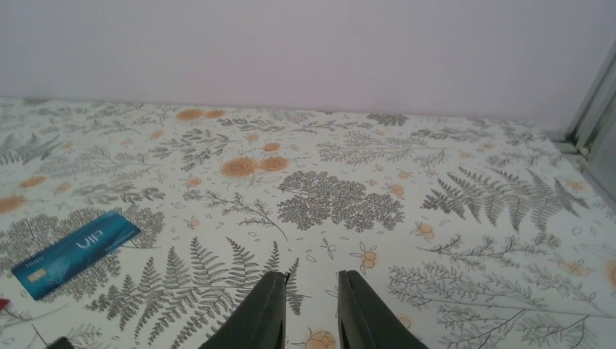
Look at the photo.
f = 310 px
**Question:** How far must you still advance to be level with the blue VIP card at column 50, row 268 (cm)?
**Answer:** 11.9 centimetres

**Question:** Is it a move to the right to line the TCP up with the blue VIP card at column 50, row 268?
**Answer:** No

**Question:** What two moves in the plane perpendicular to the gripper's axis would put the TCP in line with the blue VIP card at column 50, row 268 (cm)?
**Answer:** 21.8 centimetres left / 10.5 centimetres down

